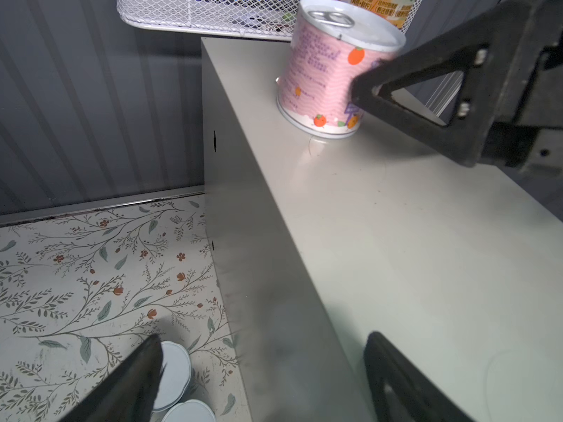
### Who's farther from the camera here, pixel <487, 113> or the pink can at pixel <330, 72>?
The pink can at pixel <330, 72> is the more distant one.

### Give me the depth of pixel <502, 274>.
Around 0.148 m.

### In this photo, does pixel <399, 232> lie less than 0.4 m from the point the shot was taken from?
Yes.

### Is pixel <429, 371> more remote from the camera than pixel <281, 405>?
No.

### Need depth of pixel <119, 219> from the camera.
Its depth is about 0.473 m.

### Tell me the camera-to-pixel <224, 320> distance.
Somewhere near 0.417 m.

